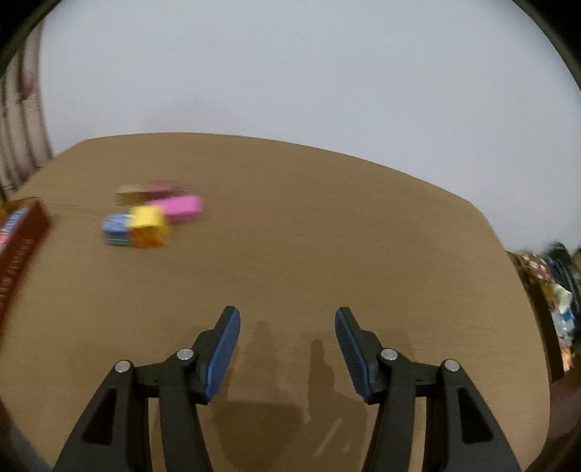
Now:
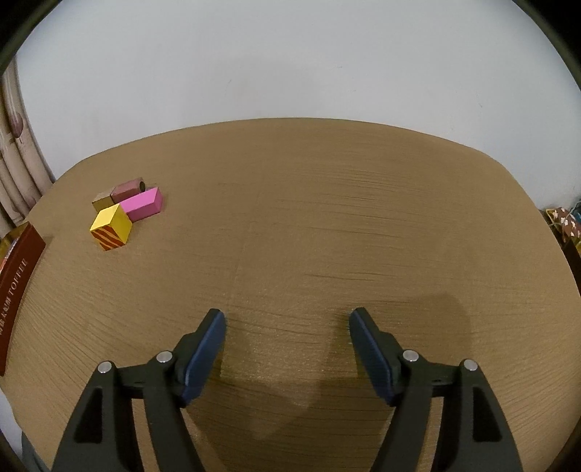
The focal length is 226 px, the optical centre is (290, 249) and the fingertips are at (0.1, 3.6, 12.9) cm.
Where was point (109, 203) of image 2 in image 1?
[141, 198]
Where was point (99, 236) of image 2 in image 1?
[134, 234]
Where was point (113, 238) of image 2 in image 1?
[149, 239]
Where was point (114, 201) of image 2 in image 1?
[147, 198]
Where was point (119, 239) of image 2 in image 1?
[155, 241]
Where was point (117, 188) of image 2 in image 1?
[149, 185]
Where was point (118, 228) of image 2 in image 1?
[158, 230]
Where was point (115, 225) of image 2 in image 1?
[156, 227]
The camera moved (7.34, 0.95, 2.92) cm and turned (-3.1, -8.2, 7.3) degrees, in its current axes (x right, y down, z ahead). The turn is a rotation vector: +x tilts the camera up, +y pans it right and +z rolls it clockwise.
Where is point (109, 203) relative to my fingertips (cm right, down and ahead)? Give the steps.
Same point in image 1: (141, 198)
Lens distortion: too large to triangulate
Estimated depth ≈ 20.1 cm
Right of the camera ≈ -21.8 cm
Down from the camera ≈ -5.6 cm
Offset = (right, down, depth) - fingertips = (-21.8, -5.6, 20.1) - (0.1, 3.6, 12.9) = (-21.9, -9.2, 7.2) cm
Between the fingers? no
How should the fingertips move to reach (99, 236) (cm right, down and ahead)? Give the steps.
Same point in image 1: (134, 234)
Lens distortion: too large to triangulate
Estimated depth ≈ 16.4 cm
Right of the camera ≈ -19.1 cm
Down from the camera ≈ -1.3 cm
Offset = (right, down, depth) - fingertips = (-19.1, -1.3, 16.4) - (0.1, 3.6, 12.9) = (-19.2, -4.9, 3.5) cm
Between the fingers? no
